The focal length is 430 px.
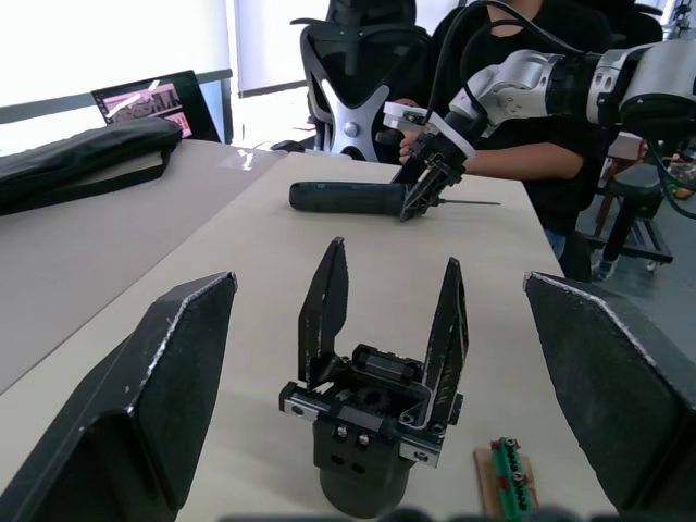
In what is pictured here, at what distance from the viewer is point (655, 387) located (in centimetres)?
6.1

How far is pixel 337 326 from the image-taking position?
19.4cm

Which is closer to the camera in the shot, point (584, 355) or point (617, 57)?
point (584, 355)

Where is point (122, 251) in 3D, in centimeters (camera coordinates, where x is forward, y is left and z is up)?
(42.3, 22.1, -0.1)

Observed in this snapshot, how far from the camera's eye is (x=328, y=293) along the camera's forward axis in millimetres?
174

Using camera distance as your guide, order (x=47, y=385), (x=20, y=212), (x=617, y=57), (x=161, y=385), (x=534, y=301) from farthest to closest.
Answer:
(x=20, y=212) > (x=617, y=57) > (x=47, y=385) > (x=534, y=301) > (x=161, y=385)

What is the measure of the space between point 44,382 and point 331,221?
0.32 meters

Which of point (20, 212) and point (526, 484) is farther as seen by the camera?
point (20, 212)

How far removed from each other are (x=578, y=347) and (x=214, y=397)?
0.07 m

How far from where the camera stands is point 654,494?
0.06 meters

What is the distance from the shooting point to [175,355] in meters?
0.07

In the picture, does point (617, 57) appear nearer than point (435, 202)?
Yes

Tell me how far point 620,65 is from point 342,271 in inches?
13.38

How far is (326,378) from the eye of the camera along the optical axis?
0.20 meters

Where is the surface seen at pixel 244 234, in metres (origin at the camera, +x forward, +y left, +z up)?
(0.472, 0.112, 0.018)

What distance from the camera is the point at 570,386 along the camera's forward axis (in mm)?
81

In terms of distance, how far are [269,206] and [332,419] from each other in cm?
39.5

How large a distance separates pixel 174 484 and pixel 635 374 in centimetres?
7.5

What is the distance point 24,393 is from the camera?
0.869ft

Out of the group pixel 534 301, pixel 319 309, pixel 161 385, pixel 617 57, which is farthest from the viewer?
pixel 617 57

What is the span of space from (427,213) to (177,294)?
0.48m

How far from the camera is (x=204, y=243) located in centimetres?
45.1

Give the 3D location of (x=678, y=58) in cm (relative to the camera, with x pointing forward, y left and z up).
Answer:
(32.9, -25.8, 14.8)
